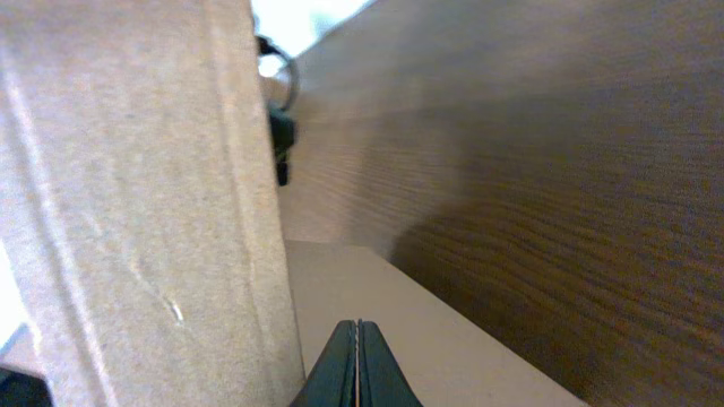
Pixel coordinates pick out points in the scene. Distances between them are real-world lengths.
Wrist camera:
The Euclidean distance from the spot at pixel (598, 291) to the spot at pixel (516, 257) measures 0.043 m.
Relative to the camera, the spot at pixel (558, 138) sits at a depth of 0.183 m.
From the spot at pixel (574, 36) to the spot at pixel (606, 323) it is 0.140 m.
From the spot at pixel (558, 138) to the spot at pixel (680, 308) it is 0.090 m.
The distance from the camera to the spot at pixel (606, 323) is 0.146 m.
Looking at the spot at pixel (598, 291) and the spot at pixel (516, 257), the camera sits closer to the spot at pixel (598, 291).
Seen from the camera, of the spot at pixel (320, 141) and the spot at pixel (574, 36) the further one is the spot at pixel (320, 141).
